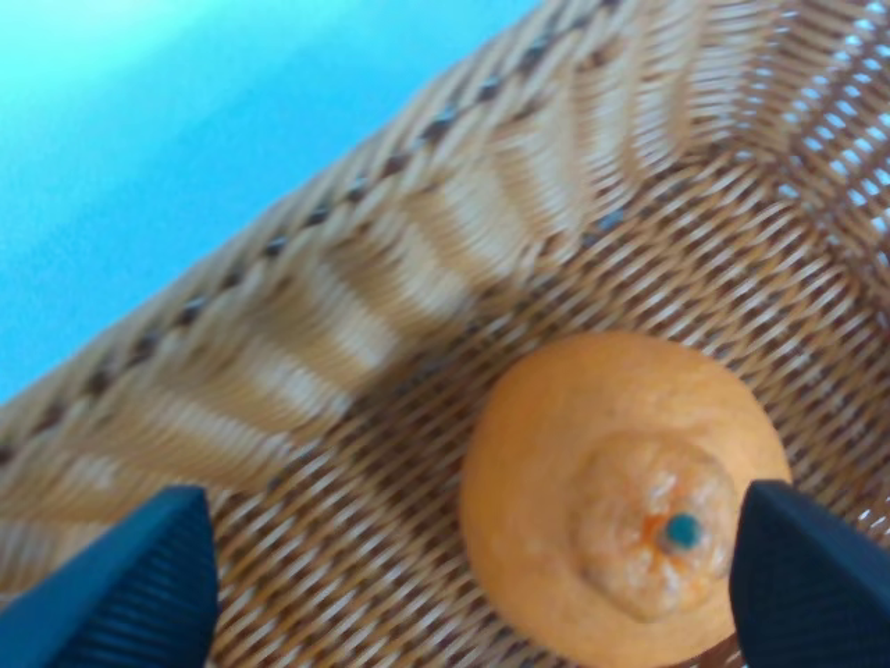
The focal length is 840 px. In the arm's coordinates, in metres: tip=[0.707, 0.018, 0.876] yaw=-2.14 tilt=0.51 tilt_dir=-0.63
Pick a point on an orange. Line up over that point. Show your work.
Orange: at (619, 487)
Spot straight below the gripper: (455, 499)
Error right in the image ≈ 0.033 m
Error up in the image ≈ 0.004 m
Image right, in the arm's axes = (cos(yaw), sin(yaw)) = (cos(-2.14), sin(-2.14)) = (-0.539, -0.842)
Image up, in the arm's axes = (-sin(yaw), cos(yaw)) = (0.842, -0.539)
Move = error right × image right + error up × image up = 0.033 × (-0.539, -0.842) + 0.004 × (0.842, -0.539) = (-0.014, -0.030) m
Goal = tip + move = (0.707, 0.018) + (-0.014, -0.030) = (0.693, -0.012) m
Distance to move = √((-0.014)² + (-0.030)²) = 0.033 m
Lined up before moving (within 0.02 m)? 0.033 ≥ 0.02, so no
